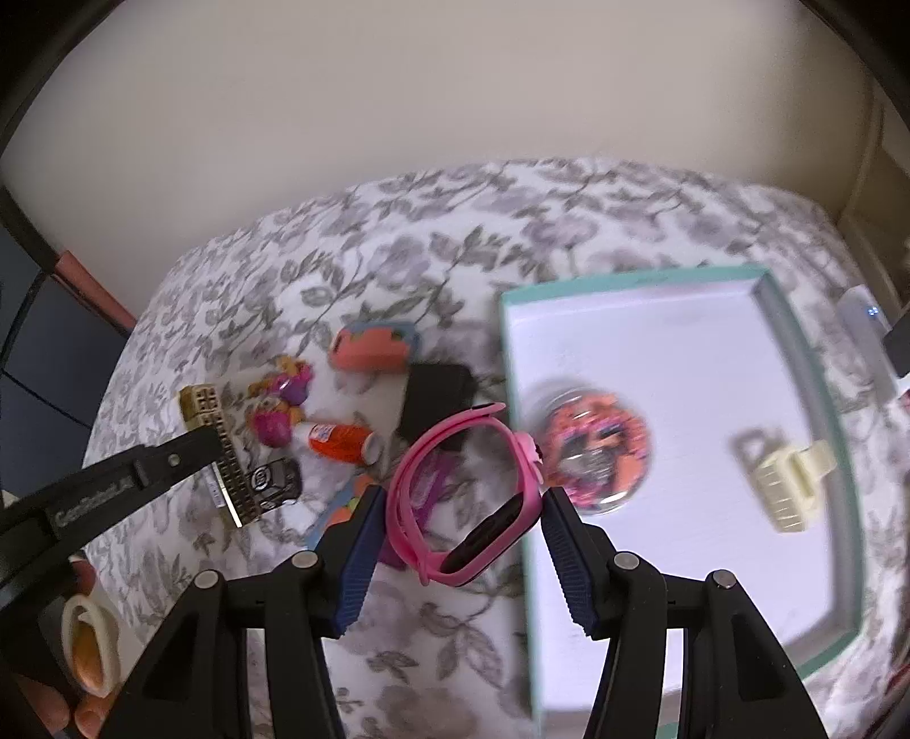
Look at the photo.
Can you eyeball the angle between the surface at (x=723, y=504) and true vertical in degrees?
90
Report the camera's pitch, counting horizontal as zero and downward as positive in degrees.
57
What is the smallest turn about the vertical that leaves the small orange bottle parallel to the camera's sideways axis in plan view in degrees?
14
